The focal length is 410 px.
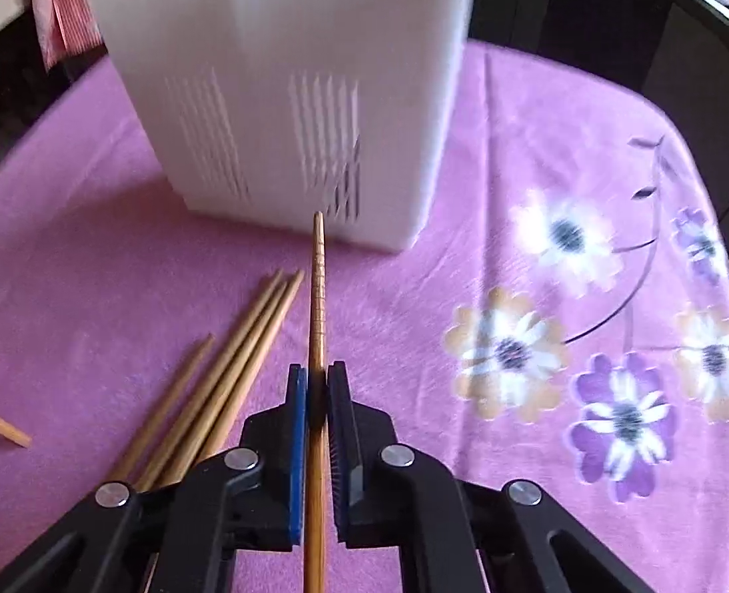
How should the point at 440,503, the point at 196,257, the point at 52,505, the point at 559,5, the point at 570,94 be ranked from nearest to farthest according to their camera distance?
1. the point at 440,503
2. the point at 52,505
3. the point at 196,257
4. the point at 570,94
5. the point at 559,5

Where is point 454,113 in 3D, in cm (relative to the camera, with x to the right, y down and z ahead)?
(6.7, -12.7, 26.5)

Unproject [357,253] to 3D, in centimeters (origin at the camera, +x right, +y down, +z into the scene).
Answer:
(-0.3, -2.1, 20.4)

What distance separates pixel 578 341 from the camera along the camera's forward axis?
18.3 cm

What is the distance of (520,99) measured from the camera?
0.28 meters

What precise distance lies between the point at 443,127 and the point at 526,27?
65.09 inches

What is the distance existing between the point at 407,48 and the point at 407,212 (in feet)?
0.26

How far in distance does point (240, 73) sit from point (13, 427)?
0.638ft

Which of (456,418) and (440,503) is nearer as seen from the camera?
(440,503)

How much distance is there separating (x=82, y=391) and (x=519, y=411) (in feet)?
0.67

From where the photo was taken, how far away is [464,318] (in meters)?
0.19

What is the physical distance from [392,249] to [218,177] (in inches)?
3.61

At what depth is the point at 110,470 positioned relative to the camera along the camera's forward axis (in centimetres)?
14.5

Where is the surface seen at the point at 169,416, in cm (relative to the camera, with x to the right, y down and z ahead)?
(-8.4, 5.4, 16.0)

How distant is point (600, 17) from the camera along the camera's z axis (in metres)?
0.82

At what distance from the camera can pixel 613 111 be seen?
28.6cm

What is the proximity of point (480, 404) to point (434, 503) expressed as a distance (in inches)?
4.26

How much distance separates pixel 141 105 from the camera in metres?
0.15

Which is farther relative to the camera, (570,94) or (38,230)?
(570,94)

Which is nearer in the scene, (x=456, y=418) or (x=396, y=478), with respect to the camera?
(x=396, y=478)

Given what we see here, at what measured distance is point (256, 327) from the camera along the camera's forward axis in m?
0.18

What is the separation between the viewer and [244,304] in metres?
0.19

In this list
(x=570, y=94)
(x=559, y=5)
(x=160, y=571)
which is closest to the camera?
(x=160, y=571)
